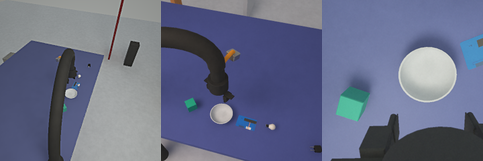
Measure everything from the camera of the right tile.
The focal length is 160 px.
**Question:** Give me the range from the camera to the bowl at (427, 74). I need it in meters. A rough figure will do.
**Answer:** That's 0.30 m.

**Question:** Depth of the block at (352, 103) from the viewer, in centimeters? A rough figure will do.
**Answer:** Depth: 30 cm.

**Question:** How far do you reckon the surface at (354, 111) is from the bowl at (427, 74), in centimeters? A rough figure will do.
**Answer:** About 15 cm, straight-line.

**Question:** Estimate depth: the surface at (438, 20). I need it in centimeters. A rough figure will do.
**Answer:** That's 27 cm.

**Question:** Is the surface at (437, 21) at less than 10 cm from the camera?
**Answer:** No

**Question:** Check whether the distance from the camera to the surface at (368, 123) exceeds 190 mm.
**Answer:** Yes

